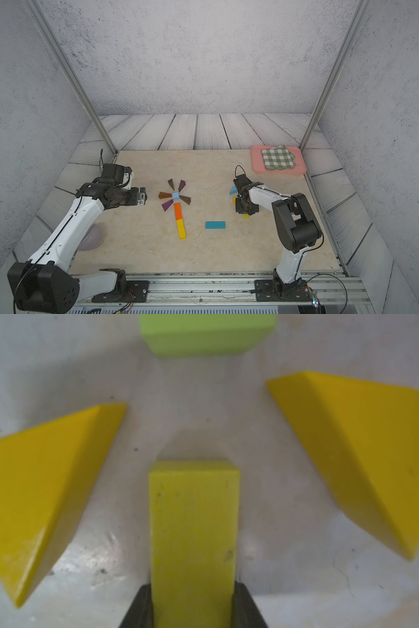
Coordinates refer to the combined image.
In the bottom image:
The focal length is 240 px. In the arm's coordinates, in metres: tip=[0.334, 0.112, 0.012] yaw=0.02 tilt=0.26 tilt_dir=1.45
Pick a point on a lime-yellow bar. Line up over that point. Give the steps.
Lime-yellow bar: pixel (193, 523)
Where the gripper would land: (196, 590)
Error right in the picture ≈ -0.002 m
Error up in the picture ≈ 0.034 m
Picture right, in the arm's axes = (cos(yaw), sin(yaw)) = (cos(0.02), sin(0.02)) = (1.000, 0.020)
Picture up, in the arm's axes = (-sin(yaw), cos(yaw)) = (-0.020, 1.000)
Move = error right × picture right + error up × picture up = -0.002 × (1.000, 0.020) + 0.034 × (-0.020, 1.000) = (-0.003, 0.034) m
Goal = tip + move = (0.334, 0.112) + (-0.003, 0.034) = (0.331, 0.146) m
Distance to move = √((-0.003)² + 0.034²) = 0.034 m
Lined up before the move (within 0.02 m)? 0.034 ≥ 0.02, so no
